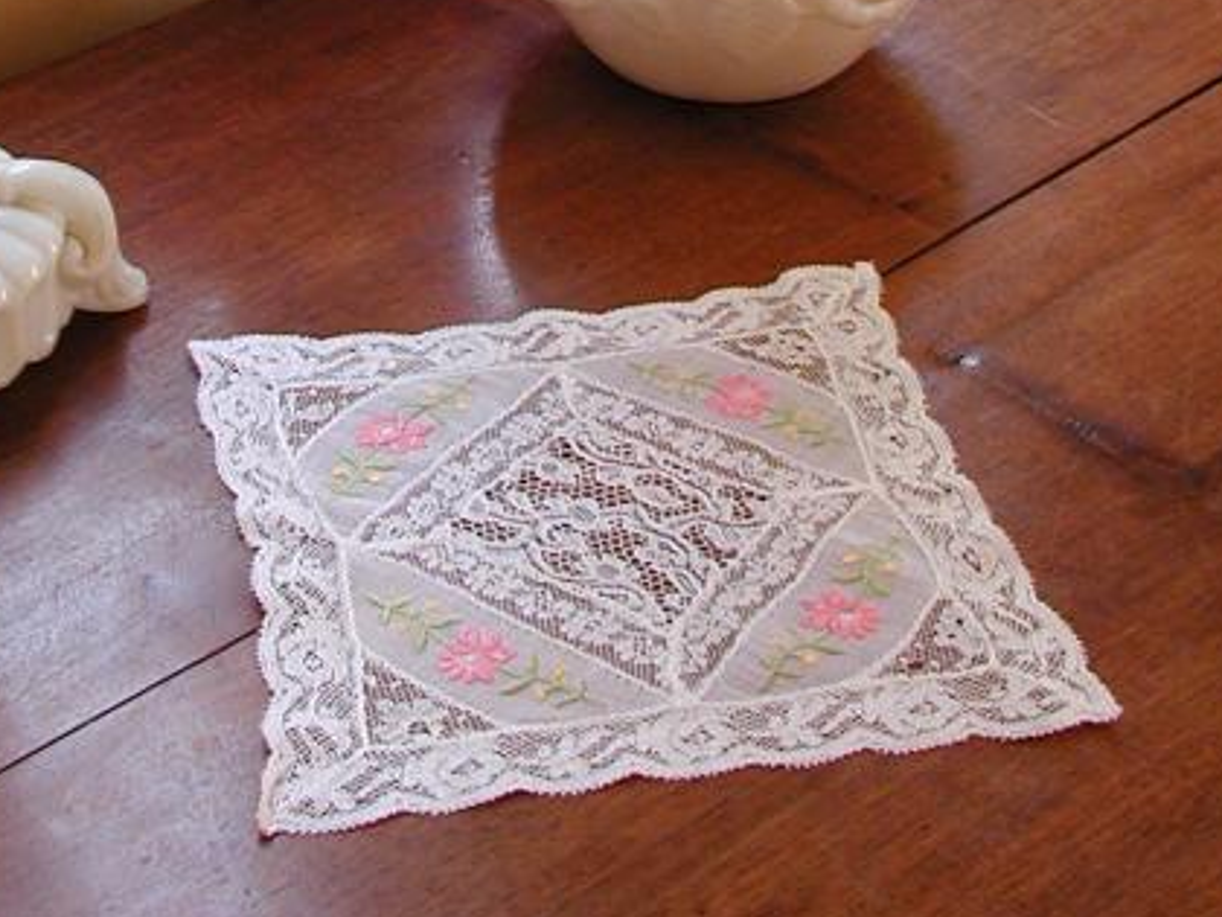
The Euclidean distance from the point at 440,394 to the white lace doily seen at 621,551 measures 3.2 inches.
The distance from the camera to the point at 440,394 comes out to 44.3 inches.
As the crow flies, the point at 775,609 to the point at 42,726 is 7.4 inches.
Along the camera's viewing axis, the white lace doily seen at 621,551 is 42.1 inches out.
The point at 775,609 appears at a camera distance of 41.4 inches.
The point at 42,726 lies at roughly 39.8 inches from the camera.
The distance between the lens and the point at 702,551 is 42.1 inches.
